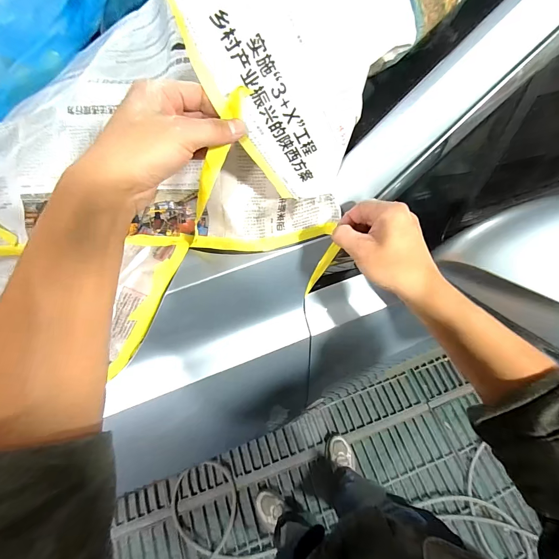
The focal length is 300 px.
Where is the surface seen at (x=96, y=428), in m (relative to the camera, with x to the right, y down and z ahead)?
(-0.117, 0.095, 0.195)

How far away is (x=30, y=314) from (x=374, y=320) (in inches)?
16.08

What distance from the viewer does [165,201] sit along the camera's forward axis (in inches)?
14.68

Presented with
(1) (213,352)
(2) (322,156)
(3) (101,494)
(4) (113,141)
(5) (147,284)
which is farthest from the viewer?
(1) (213,352)

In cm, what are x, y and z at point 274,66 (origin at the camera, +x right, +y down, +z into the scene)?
(-0.4, -16.4, 23.5)

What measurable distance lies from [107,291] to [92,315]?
20 mm

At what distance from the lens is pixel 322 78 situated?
24.3 cm

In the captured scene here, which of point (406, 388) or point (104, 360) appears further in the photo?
point (406, 388)

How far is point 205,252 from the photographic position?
370 mm

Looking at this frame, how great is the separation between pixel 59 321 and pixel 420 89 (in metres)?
0.360

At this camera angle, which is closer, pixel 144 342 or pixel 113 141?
pixel 113 141

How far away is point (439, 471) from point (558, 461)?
4.244 feet

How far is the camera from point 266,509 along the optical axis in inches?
44.90

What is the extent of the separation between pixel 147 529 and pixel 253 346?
1191 mm

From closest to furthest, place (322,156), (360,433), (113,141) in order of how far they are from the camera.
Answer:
(113,141)
(322,156)
(360,433)

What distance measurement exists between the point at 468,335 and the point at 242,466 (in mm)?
1268

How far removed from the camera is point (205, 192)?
0.974 feet

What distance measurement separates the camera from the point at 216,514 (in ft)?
3.853

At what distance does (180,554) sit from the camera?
3.655 feet

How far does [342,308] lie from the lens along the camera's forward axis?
43.5 cm

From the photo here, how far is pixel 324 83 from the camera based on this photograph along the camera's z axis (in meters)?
0.245

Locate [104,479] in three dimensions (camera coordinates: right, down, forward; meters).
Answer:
(-0.100, 0.114, 0.174)

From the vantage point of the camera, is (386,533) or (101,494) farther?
(386,533)
